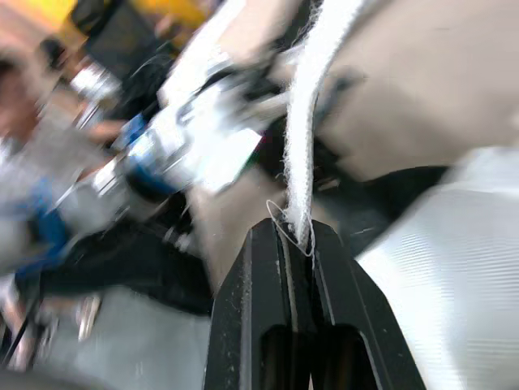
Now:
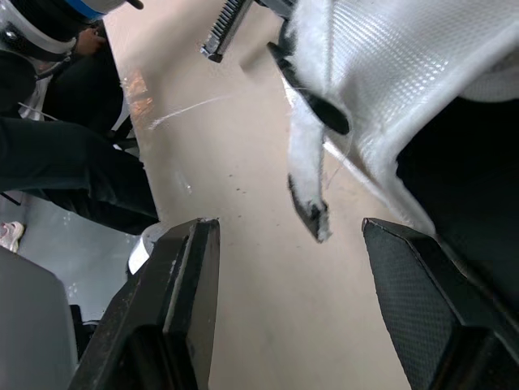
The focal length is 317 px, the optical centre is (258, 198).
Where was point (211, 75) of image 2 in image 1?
hidden
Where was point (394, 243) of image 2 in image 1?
on the gripper
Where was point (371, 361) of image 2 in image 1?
out of view
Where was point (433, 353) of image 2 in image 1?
on the gripper
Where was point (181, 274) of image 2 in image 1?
on the gripper
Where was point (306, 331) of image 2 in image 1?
out of view
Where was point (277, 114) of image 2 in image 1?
hidden
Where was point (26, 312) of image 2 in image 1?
out of view
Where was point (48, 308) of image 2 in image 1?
out of view
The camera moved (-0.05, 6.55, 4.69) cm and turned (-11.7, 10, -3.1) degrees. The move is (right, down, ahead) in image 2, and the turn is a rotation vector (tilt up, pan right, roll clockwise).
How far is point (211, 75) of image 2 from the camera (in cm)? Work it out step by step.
Same point in image 1: hidden, so can't triangulate
Estimated depth ≈ 22.4 cm
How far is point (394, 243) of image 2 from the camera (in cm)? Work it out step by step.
Same point in image 1: it moves with the camera, so can't triangulate
Estimated depth ≈ 7.9 cm
